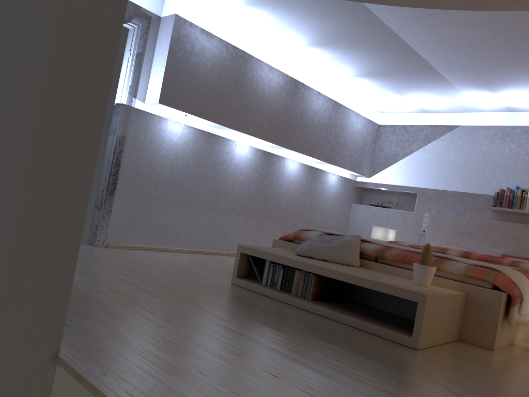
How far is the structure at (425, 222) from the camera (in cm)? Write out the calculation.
Endpoints: (427, 212), (423, 234)
Actual size ~ 30.5 cm
Size in pixels = sqrt((427 - 423)**2 + (234 - 212)**2) = 22 px
Focal length ~ 460 px
Depth = focal length * actual size / size in pixels = 460 * 30.5 / 22 = 637.7 cm
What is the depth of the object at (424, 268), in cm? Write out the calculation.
Endpoints: (426, 243), (426, 287)
Actual size ~ 28.0 cm
Size in pixels = 287 - 243 = 44 px
Depth = focal length * actual size / size in pixels = 460 * 28.0 / 44 = 292.7 cm
